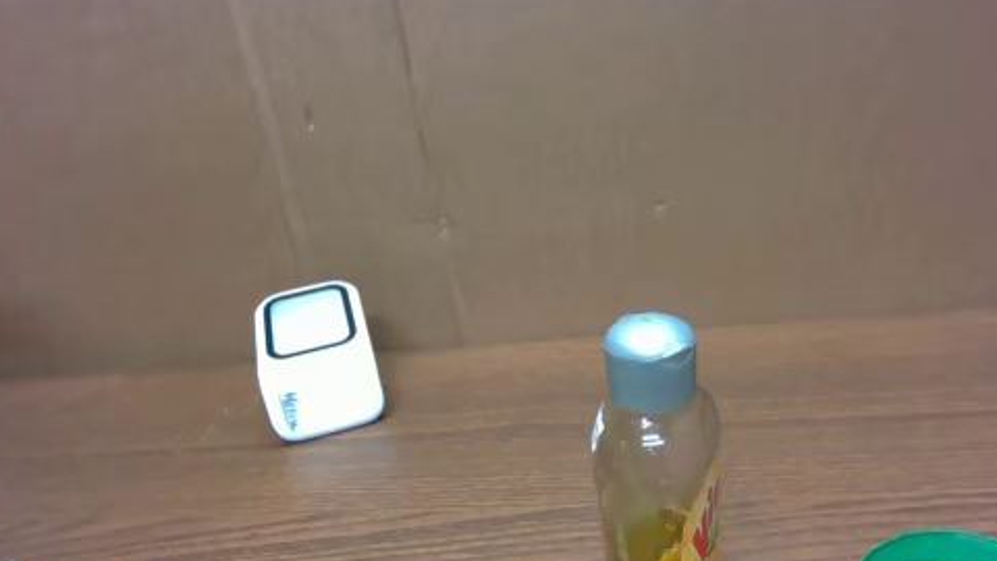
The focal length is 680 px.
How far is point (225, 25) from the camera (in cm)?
56.6
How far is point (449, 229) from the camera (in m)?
0.613
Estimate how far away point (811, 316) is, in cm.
59.1
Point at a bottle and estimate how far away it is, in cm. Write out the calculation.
Pixel: (659, 420)
Edge pixels: (600, 512), (717, 508)
Span in pixels = sqrt((717 - 600)^2 + (512 - 508)^2) = 117 px
Real span ≈ 4.2 cm
Distance from the camera = focal length * real span / span in pixels = 680 * 4.2 / 117 = 24.4 cm
